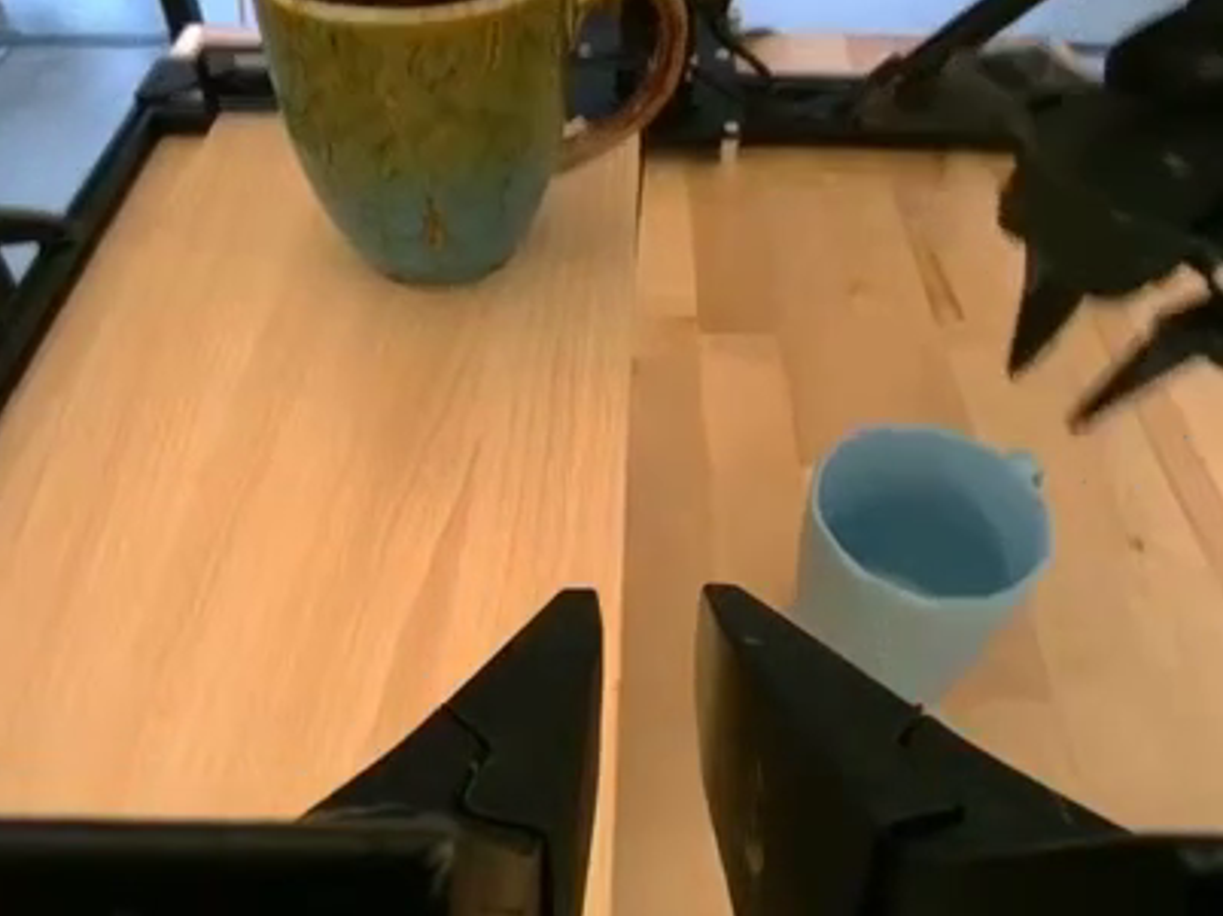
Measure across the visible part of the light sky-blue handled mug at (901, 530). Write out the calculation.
Physical size ≈ 8.7 cm
Edges: (816, 470), (1012, 610)
Apparent size = √((1012 − 816)² + (610 − 470)²) = 241 px
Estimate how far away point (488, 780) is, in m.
0.063
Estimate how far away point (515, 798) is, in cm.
6.1
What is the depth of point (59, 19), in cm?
281.0
